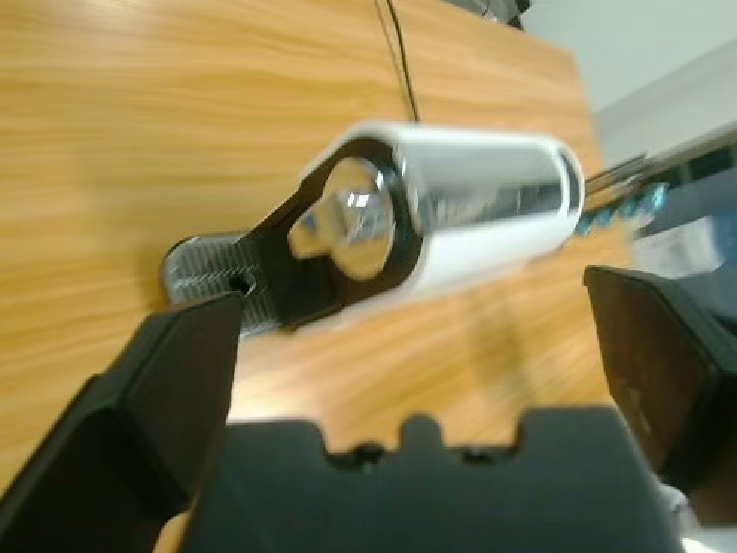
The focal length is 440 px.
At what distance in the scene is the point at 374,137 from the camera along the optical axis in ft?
0.83

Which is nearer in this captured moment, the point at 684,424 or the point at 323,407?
the point at 684,424

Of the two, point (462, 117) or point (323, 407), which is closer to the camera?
point (323, 407)

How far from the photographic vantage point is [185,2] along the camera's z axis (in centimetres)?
43.9

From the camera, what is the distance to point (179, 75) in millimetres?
415

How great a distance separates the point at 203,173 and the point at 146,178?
1.81 inches

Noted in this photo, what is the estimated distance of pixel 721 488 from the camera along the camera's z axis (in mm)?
69

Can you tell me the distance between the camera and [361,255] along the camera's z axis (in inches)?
10.34

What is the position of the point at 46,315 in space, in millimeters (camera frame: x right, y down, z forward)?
(-211, 26, 306)

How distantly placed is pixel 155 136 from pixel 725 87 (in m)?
2.04

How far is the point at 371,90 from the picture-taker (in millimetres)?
558

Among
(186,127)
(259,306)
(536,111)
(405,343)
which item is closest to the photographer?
(259,306)

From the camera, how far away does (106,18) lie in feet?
1.28

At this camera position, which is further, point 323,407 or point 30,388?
point 323,407

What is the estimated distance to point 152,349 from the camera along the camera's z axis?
0.09m

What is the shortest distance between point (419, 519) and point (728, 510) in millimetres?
62

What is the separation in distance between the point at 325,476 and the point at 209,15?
1.632ft

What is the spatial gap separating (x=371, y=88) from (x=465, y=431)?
0.43 meters

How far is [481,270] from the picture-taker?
0.29 m

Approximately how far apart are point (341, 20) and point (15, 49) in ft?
1.10

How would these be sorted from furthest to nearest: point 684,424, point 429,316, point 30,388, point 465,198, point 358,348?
point 429,316, point 358,348, point 30,388, point 465,198, point 684,424

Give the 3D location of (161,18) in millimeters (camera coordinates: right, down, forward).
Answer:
(-176, -219, 419)

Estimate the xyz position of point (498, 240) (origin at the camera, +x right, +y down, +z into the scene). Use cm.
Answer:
(8.2, -2.3, 27.8)
